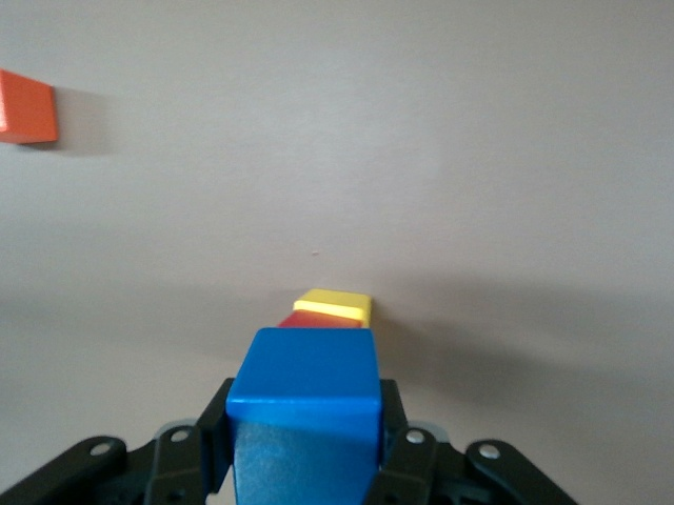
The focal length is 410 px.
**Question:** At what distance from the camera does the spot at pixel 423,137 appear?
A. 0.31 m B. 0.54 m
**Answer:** A

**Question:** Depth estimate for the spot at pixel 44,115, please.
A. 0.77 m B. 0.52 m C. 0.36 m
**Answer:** C

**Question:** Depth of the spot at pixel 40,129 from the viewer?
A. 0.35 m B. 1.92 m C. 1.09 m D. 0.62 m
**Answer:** A

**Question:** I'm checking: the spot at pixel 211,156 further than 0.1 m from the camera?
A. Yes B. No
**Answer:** A

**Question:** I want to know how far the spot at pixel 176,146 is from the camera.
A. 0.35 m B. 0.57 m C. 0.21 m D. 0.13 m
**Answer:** A

